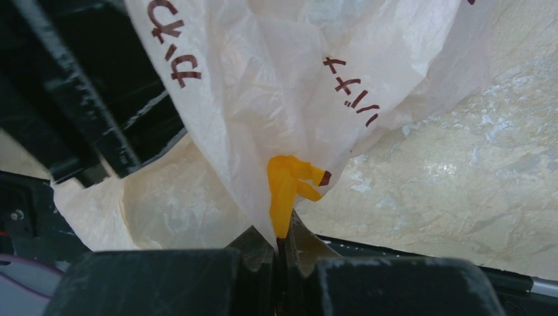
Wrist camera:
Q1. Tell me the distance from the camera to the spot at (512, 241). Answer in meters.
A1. 0.235

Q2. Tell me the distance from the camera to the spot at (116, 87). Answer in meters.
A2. 0.102

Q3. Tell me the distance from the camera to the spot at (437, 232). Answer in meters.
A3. 0.248

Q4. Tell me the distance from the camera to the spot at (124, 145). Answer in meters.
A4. 0.111

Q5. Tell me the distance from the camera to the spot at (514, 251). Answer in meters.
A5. 0.237

